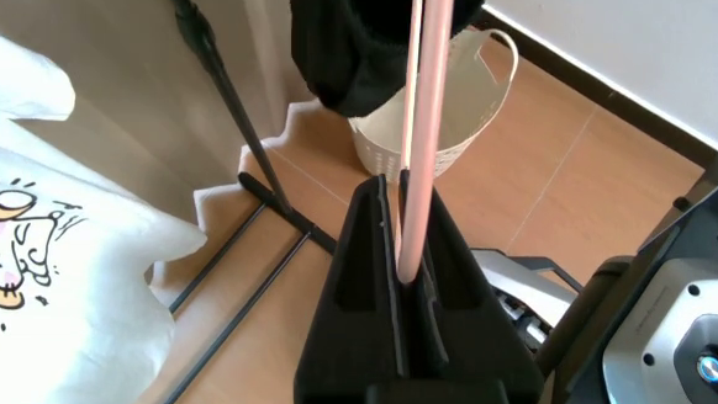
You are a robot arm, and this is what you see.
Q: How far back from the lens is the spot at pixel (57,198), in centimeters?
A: 50.2
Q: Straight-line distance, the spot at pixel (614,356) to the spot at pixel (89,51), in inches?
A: 29.6
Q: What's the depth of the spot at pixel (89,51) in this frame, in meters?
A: 0.607
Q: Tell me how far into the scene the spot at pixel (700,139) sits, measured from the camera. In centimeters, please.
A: 128.3
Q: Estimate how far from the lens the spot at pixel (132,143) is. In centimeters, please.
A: 83.4
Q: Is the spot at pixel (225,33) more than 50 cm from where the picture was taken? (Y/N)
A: Y
